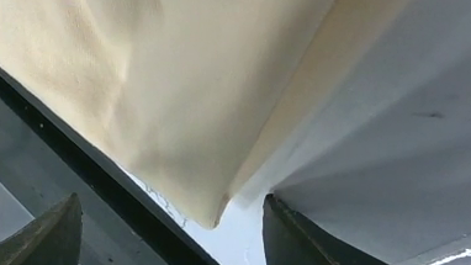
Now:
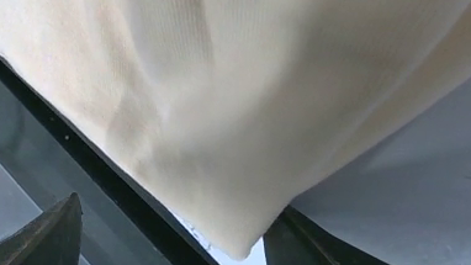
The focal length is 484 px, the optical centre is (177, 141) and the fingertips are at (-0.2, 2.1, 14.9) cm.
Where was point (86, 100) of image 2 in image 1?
[49, 71]
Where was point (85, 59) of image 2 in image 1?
[44, 27]
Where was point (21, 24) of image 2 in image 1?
out of view
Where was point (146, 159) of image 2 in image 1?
[110, 127]
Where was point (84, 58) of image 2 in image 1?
[43, 26]
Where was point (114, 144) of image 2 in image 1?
[80, 116]
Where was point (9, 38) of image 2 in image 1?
out of view
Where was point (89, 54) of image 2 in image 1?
[47, 21]
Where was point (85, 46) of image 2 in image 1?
[42, 12]
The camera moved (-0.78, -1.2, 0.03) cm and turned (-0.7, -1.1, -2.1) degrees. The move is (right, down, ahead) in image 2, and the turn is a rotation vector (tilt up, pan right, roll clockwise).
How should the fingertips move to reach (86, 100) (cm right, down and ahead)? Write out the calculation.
Match in image 1: (49, 71)
Lens distortion: small
With the camera's turn undone = (49, 71) rotated by (0.7, 1.1, 2.1) degrees = (61, 61)
Parallax in y = 61 - 100 = -39 px
Pixels from centre = 61 - 141 = -80 px
Depth = (focal length * move down - pixels from centre * move ahead) / parallax = (484 * (-1.2) - (-80) * 0.03) / (-39) = (-580.8 - (-2.4)) / (-39) = -578.4 / (-39) = 14.8 cm
Right of the camera = (x - centre x) * depth / focal length = (86 - 177) * 14.8 / 484 = -2.8 cm
Down from the camera = (y - centre y) * depth / focal length = (100 - 141) * 14.8 / 484 = -1.3 cm
Offset = (right, down, depth) - fingertips = (-2.8, -1.3, 14.8) - (-0.2, 2.1, 14.9) = (-2.6, -3.4, -0.1) cm
Would the fingertips close on that exact spot? no
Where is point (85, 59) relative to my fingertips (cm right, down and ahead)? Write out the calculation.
Match in image 1: (44, 27)
Lens distortion: small
With the camera's turn undone = (44, 27) rotated by (0.7, 1.1, 2.1) degrees = (58, 17)
Parallax in y = 17 - 59 = -42 px
Pixels from centre = 17 - 141 = -124 px
Depth = (focal length * move down - pixels from centre * move ahead) / parallax = (484 * (-1.2) - (-124) * 0.03) / (-42) = (-580.8 - (-3.72)) / (-42) = -577.08 / (-42) = 13.7 cm
Right of the camera = (x - centre x) * depth / focal length = (85 - 177) * 13.7 / 484 = -2.6 cm
Down from the camera = (y - centre y) * depth / focal length = (59 - 141) * 13.7 / 484 = -2.3 cm
Offset = (right, down, depth) - fingertips = (-2.6, -2.3, 13.7) - (-0.2, 2.1, 14.9) = (-2.4, -4.4, -1.2) cm
Would the fingertips close on that exact spot? no
